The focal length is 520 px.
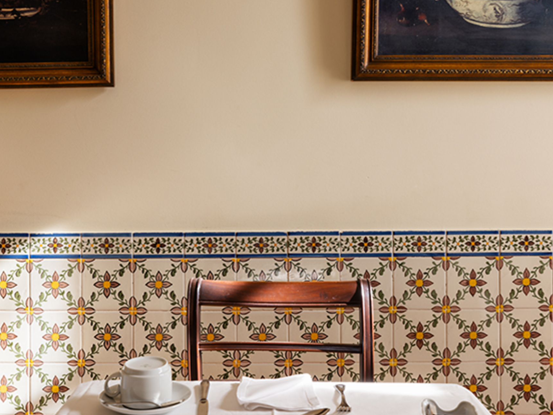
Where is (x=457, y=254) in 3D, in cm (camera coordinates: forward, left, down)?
(176, -61, 16)

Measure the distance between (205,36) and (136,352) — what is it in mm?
1099

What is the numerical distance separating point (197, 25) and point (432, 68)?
798 millimetres

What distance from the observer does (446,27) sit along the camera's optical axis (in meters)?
1.73

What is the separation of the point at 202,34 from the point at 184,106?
0.82 ft

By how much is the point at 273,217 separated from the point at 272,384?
88cm

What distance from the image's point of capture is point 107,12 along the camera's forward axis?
68.4 inches

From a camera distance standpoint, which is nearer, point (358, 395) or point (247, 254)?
point (358, 395)

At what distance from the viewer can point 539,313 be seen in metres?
1.76

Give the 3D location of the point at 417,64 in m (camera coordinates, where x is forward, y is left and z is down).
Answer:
(1.73, -0.47, -0.47)

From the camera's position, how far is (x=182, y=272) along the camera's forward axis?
1.77 metres

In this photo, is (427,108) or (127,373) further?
(427,108)

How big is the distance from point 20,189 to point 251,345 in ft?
3.47

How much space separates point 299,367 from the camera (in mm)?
1773

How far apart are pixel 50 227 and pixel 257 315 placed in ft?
2.53

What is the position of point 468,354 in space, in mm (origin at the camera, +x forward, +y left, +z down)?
(1769, -650, 498)

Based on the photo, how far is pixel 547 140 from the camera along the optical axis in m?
1.77

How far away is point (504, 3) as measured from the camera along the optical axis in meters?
1.72

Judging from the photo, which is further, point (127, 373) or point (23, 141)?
point (23, 141)

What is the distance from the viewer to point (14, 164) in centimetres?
179

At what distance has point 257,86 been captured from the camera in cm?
177
